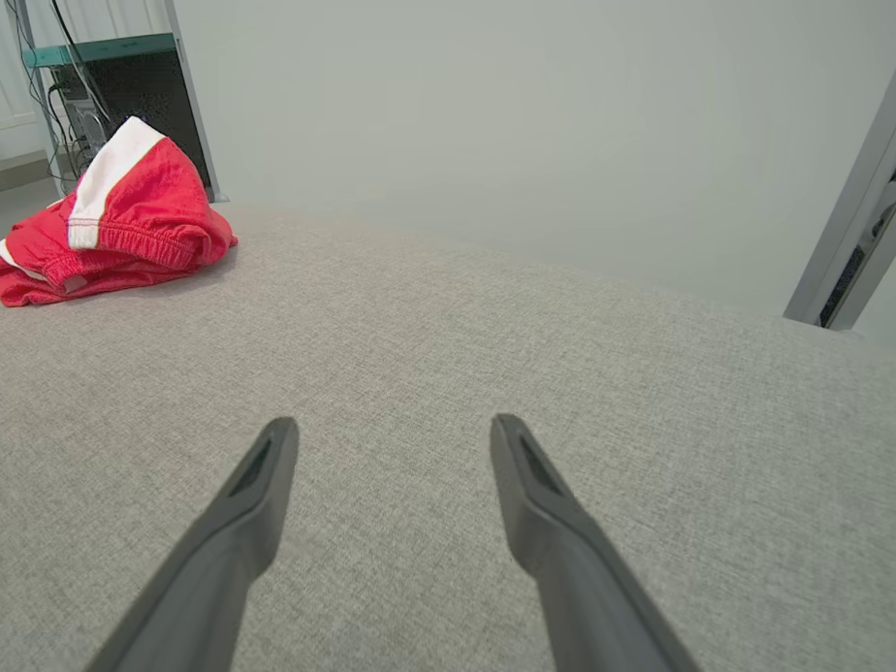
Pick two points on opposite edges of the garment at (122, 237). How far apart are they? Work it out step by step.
Real size ≈ 13.6 cm
Endpoints: (53, 302), (196, 169)
Apparent size = √((196 − 53)² + (302 − 169)²) = 195 px
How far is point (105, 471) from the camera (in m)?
0.193
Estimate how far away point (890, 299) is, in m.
0.409
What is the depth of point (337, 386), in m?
0.223
